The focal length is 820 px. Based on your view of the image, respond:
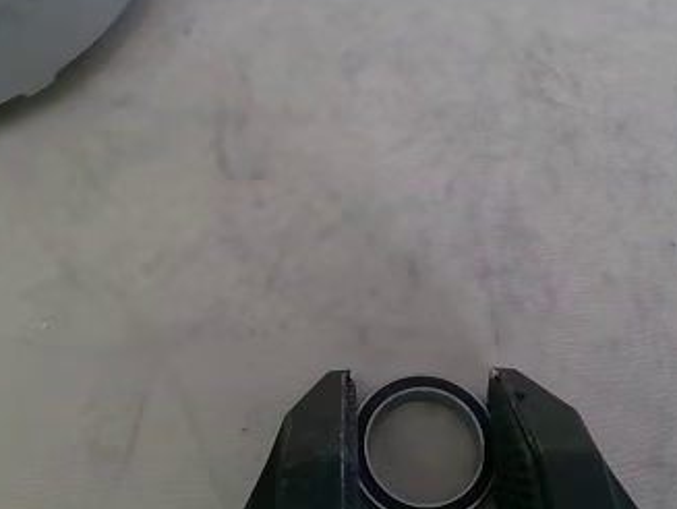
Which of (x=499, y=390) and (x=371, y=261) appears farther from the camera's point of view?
(x=371, y=261)

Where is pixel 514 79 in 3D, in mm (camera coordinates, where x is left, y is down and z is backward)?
(-29, -29, -136)

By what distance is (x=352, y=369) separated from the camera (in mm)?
111

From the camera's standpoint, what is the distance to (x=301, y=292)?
0.117 m

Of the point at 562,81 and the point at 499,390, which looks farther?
the point at 562,81

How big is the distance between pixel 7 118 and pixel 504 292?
0.084m

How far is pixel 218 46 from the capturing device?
139 mm

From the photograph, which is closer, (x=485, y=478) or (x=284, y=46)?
(x=485, y=478)

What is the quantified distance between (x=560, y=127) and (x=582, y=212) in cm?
1.6

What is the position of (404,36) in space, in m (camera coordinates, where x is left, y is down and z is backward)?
(-0.011, -0.037, -0.141)

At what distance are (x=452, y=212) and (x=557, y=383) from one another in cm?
3.0

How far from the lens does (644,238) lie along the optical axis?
0.122 meters

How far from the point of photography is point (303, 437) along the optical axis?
8.3 cm

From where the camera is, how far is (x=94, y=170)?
0.418 feet

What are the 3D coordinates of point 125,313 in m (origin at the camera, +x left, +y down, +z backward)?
(0.030, 0.008, -0.116)

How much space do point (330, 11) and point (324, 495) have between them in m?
0.094

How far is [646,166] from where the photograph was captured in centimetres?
12.8

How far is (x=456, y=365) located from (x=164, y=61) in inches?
2.80

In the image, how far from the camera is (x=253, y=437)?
0.350 ft

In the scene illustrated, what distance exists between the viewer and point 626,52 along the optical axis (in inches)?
5.51

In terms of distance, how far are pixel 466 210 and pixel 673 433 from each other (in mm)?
43
